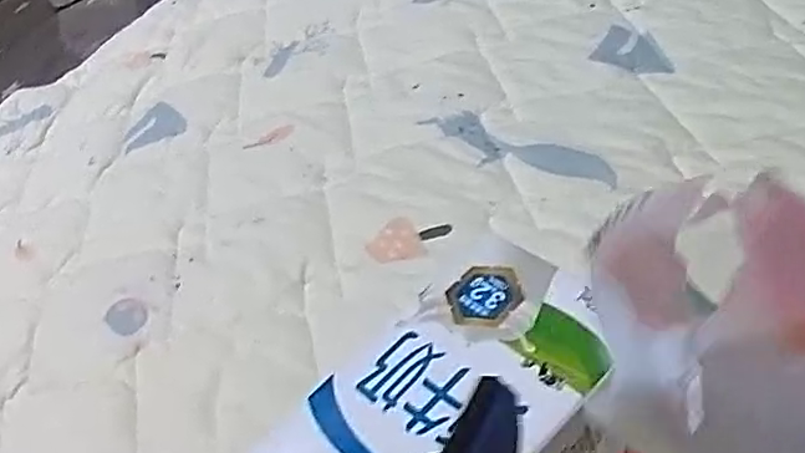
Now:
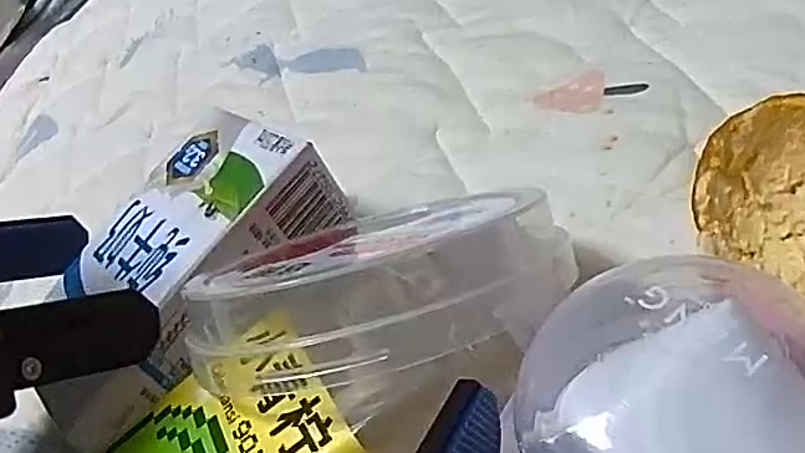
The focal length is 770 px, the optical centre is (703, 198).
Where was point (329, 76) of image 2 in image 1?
[569, 181]
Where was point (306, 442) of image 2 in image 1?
out of view
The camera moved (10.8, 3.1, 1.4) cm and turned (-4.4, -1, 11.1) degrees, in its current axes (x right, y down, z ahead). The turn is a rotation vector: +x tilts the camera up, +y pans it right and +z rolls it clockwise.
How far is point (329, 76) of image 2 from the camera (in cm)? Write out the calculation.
Same point in image 1: (569, 181)
Lens distortion: too large to triangulate
Depth ≈ 29.6 cm
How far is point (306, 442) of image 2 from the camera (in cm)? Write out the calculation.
Same point in image 1: out of view, so can't triangulate
Depth ≈ 12.2 cm
